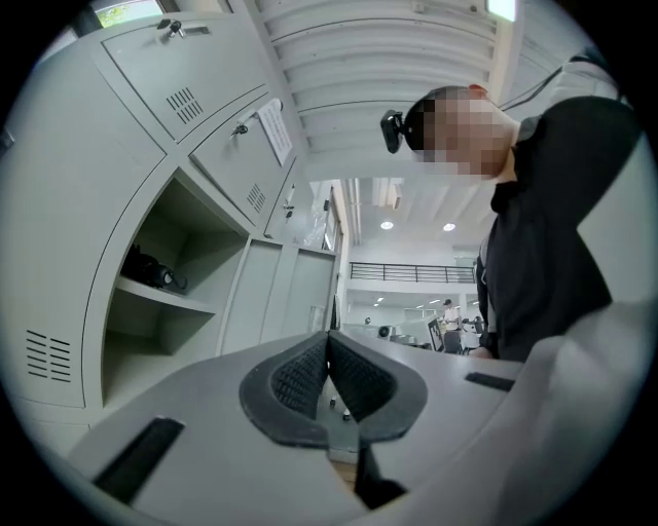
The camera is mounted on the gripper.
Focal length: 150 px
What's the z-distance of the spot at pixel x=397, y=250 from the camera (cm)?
576.9
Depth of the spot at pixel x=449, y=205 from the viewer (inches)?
153.8
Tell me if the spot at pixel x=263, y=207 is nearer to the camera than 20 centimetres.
No.
